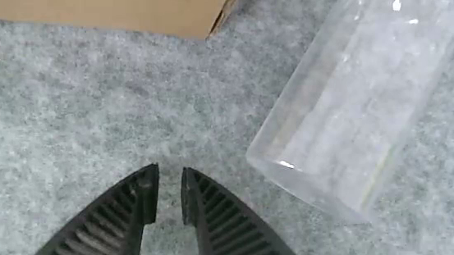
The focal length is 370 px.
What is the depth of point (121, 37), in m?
0.144
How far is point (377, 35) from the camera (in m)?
0.151
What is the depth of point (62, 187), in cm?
13.7
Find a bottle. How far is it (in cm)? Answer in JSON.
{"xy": [328, 142], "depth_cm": 14.6}
